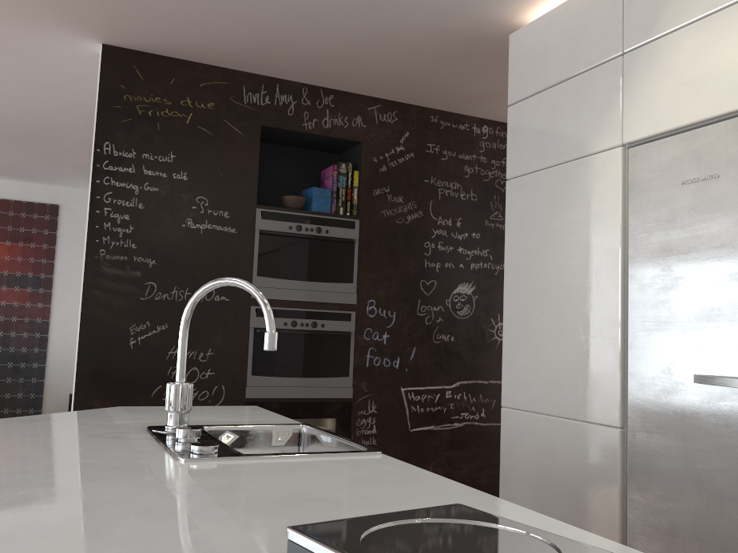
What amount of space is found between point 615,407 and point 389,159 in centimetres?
213

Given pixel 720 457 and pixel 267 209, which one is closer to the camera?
pixel 720 457

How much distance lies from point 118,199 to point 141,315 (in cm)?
56

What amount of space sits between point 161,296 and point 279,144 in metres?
1.17

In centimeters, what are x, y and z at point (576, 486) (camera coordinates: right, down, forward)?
(70, 71, 241)

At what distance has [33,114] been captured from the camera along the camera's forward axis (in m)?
4.56

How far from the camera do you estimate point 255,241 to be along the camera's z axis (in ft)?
11.9

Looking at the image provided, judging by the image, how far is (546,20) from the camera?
2725 mm

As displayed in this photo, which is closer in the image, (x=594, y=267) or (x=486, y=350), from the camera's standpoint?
(x=594, y=267)

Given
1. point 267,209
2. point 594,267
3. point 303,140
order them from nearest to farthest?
point 594,267, point 267,209, point 303,140

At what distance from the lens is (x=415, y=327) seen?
13.1ft

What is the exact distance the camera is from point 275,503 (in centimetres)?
110

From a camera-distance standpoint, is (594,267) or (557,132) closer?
(594,267)

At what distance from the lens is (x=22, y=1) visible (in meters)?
2.95

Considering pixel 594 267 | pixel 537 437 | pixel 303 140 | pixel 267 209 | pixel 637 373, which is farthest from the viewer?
pixel 303 140

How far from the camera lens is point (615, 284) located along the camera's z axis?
7.57ft

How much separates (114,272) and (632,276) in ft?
7.55

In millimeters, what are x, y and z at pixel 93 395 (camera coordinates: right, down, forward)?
(-1269, 547, 3256)

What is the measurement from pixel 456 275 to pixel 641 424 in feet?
6.65

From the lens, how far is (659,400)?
2.13m

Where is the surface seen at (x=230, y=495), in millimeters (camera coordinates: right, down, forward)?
(-223, 353, 1142)

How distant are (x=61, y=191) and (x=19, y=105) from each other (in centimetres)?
271

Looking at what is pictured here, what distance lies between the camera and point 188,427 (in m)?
1.67
